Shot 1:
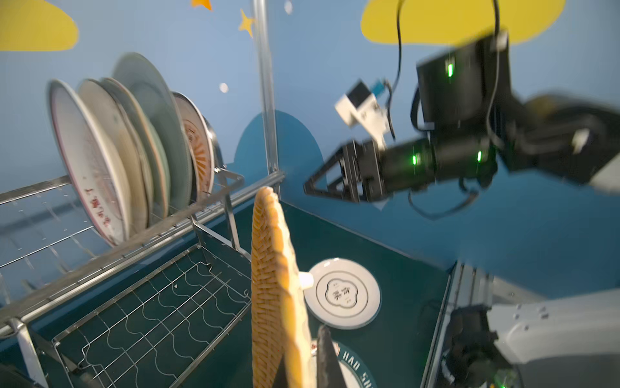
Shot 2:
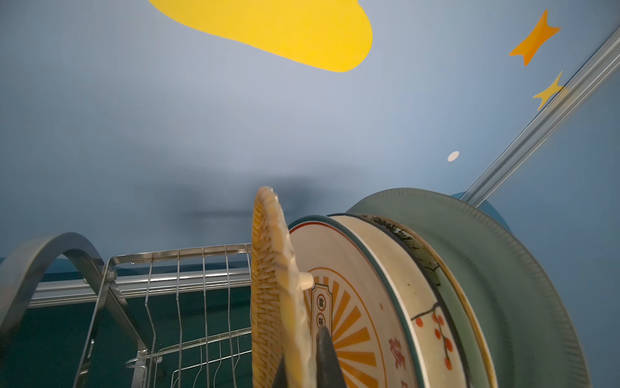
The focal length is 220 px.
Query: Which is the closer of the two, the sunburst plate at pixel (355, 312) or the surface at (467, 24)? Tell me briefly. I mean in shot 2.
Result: I'd say the sunburst plate at pixel (355, 312).
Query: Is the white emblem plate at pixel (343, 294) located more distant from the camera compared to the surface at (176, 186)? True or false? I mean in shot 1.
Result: true
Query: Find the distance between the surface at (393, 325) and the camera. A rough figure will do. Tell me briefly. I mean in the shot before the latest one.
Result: About 49 cm from the camera.
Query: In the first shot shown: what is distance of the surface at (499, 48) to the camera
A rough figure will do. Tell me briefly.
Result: Around 18 cm.
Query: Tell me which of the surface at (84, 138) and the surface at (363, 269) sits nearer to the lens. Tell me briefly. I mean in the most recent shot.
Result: That's the surface at (363, 269).
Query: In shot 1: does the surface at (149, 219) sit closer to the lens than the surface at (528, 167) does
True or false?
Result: false
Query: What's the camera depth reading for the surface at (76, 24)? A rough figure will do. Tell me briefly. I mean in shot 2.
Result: Depth: 19 cm.
